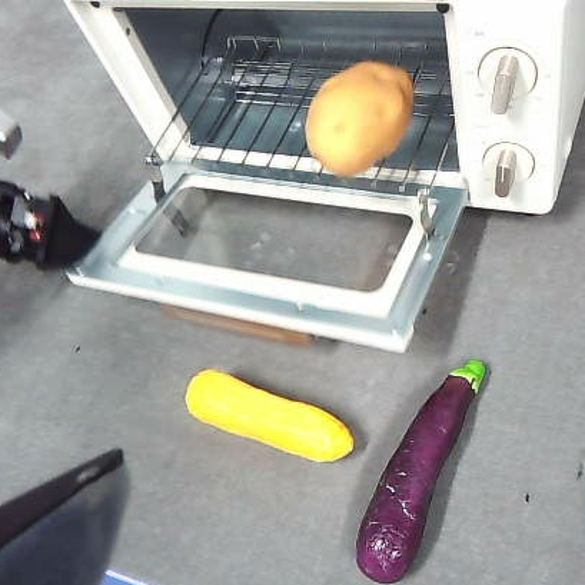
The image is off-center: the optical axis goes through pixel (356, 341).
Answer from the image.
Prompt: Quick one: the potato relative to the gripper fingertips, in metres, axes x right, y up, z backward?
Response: (0.003, 0.179, -0.308)

